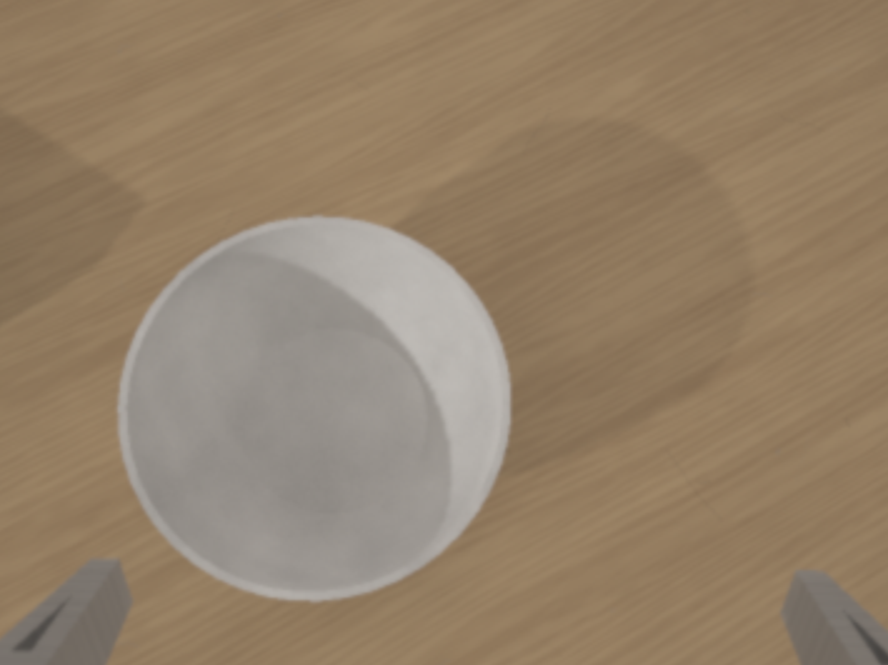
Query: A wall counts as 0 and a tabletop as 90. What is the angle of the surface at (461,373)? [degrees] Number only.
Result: 32
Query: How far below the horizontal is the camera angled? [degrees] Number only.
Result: 75
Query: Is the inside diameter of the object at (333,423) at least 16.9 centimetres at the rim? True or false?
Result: false
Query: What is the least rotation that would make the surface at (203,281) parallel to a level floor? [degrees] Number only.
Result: 80
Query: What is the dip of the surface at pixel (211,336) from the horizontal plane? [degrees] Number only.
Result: 60
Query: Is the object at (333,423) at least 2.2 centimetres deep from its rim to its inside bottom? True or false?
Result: true
